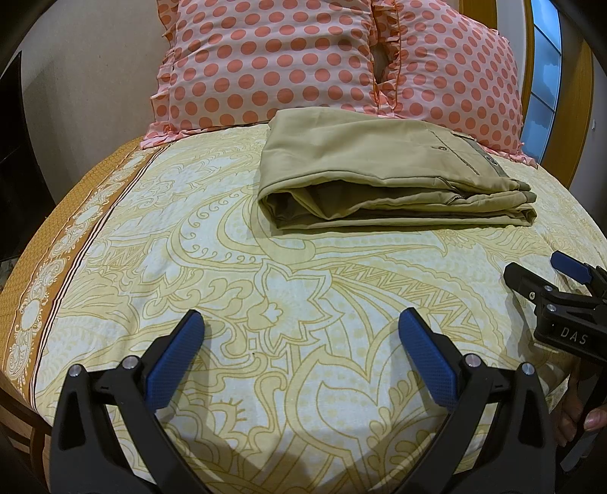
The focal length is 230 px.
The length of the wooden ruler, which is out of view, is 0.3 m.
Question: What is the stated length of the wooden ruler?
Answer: 0.3 m

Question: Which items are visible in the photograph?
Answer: Pillows, a folded garment, a patterned sheet, gripper jaws and part of a hand.

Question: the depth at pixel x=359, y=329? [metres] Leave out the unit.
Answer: 0.108

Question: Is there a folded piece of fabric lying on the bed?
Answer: Yes, a folded piece of fabric is lying on the bed.

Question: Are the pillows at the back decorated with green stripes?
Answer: No, with reddish polka dots.

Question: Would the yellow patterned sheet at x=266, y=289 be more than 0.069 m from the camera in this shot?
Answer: yes

